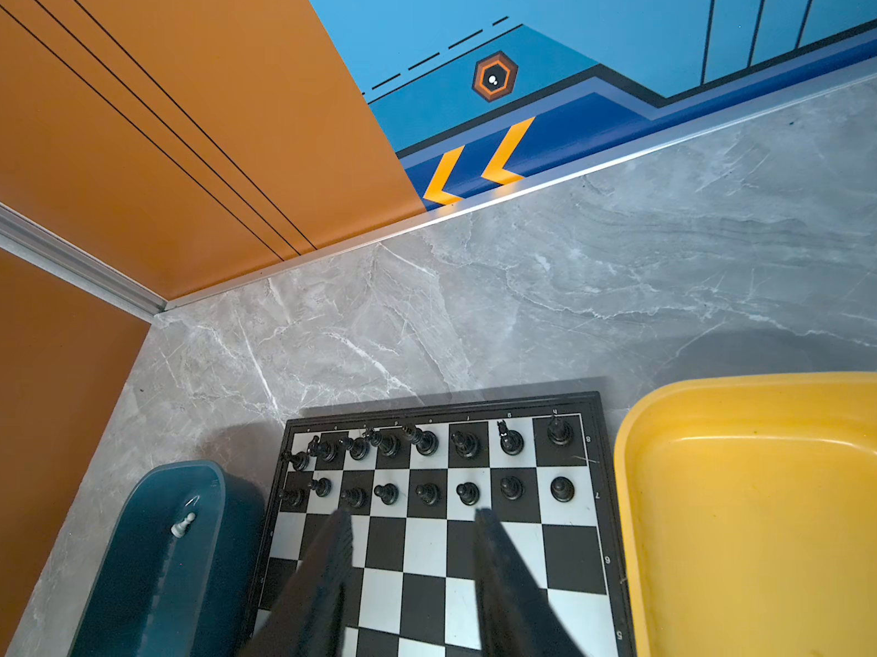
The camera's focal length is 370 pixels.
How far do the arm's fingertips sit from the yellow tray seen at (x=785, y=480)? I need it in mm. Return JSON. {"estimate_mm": 269}
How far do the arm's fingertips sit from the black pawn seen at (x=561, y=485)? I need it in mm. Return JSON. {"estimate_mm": 207}
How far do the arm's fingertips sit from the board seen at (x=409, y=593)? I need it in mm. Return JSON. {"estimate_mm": 235}
